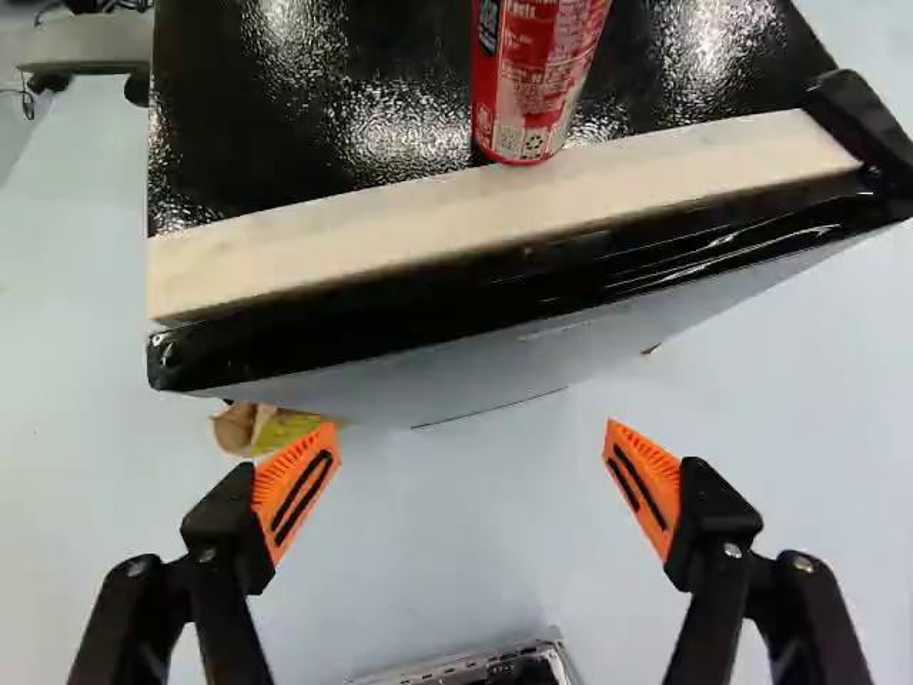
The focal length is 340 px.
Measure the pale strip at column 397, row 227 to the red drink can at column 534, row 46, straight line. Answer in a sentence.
The straight-line distance between the pale strip at column 397, row 227 and the red drink can at column 534, row 46 is 10.2 centimeters.
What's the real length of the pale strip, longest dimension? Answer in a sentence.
The estimated length of the pale strip is 41.9 centimeters.
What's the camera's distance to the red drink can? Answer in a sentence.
From the viewpoint of this photo, the red drink can is 13.9 centimeters away.
